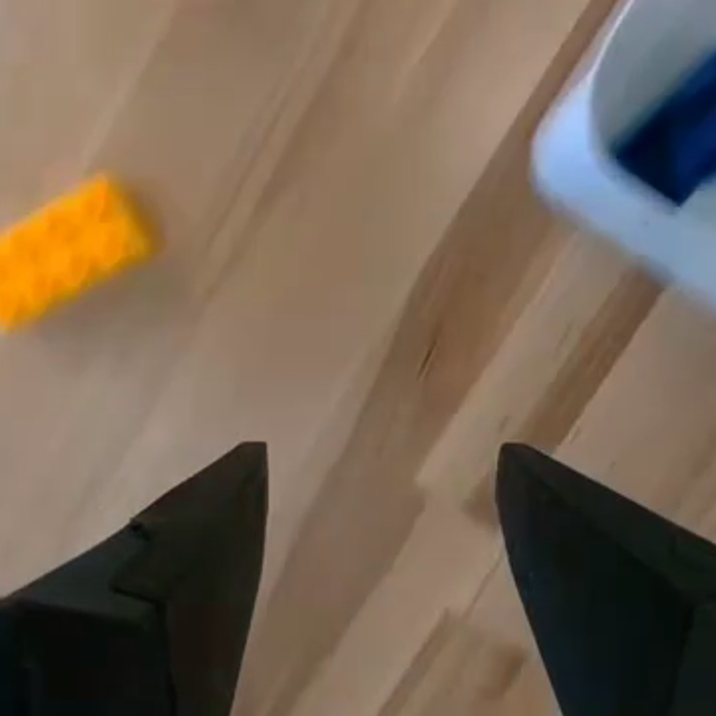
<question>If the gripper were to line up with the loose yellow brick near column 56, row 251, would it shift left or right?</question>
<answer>Left.</answer>
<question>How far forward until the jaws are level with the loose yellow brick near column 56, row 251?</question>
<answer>14 cm.</answer>
